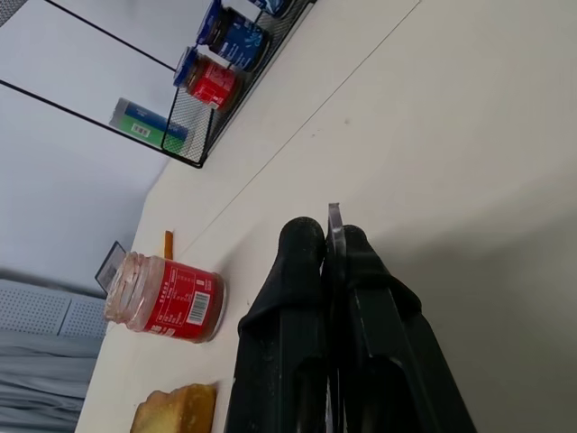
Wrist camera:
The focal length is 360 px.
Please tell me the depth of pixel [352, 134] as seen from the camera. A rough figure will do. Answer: Approximately 8 inches
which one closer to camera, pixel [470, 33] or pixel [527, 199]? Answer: Pixel [527, 199]
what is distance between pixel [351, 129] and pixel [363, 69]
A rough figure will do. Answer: Approximately 2 inches
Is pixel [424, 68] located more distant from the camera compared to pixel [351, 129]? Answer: Nope
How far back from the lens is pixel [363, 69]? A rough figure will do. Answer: Approximately 9 inches
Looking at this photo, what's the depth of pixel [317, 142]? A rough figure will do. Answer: Approximately 10 inches
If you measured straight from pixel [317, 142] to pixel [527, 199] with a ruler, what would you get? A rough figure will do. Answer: Approximately 6 inches
